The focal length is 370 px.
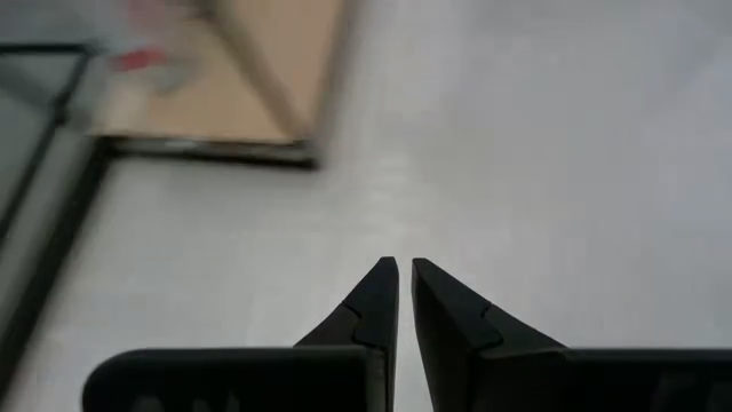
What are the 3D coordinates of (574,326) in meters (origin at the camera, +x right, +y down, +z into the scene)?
(0.139, 0.079, 0.249)

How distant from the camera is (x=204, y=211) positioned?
32.7 centimetres

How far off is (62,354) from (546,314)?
0.379 metres

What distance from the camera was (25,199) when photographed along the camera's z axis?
34.7 cm

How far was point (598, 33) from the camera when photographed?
0.329m

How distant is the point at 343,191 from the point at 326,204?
18 millimetres

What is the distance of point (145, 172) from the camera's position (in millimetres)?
352

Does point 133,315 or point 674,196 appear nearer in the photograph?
point 674,196

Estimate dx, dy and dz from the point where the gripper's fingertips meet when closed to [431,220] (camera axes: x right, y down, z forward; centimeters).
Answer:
(3.9, -1.1, 18.4)

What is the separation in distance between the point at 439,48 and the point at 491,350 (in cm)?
34.7

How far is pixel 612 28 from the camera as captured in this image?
0.329 metres

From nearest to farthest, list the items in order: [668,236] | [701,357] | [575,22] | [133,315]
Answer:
[701,357]
[668,236]
[133,315]
[575,22]

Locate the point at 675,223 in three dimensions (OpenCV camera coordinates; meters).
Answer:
(0.215, 0.009, 0.258)

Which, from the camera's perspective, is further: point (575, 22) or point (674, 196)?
point (575, 22)

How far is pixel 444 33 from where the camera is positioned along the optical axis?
35.8 cm

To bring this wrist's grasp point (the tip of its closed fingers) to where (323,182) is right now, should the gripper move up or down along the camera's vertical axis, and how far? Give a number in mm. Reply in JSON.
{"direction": "up", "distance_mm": 43}

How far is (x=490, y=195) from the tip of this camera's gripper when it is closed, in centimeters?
20.4

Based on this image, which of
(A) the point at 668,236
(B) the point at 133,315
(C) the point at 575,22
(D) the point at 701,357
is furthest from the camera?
(C) the point at 575,22

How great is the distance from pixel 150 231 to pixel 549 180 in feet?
1.117

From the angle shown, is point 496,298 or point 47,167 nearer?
point 496,298

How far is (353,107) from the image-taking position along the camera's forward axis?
13.51 inches

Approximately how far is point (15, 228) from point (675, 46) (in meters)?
0.602

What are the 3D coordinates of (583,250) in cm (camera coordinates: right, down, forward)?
(15.4, 2.9, 26.5)

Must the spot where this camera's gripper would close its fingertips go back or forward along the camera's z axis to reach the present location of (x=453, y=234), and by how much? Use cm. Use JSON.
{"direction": "forward", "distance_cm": 17.7}

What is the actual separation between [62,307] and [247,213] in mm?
178

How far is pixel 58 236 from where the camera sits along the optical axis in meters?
0.328

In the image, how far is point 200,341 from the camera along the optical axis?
0.933ft
